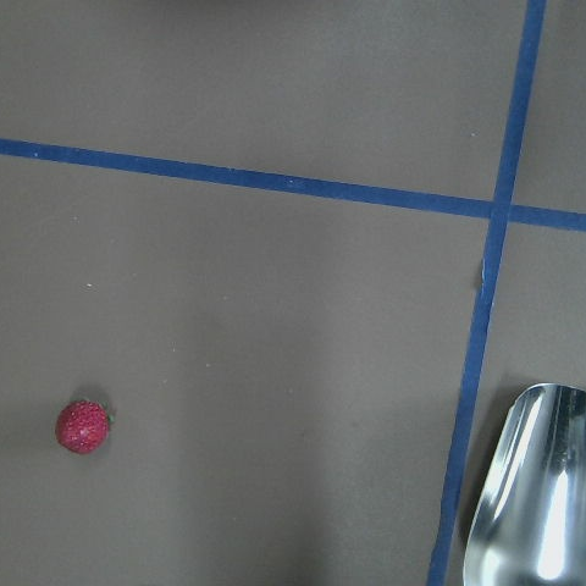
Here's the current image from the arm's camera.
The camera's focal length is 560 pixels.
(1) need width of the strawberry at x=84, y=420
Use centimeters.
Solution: 3.1 centimeters
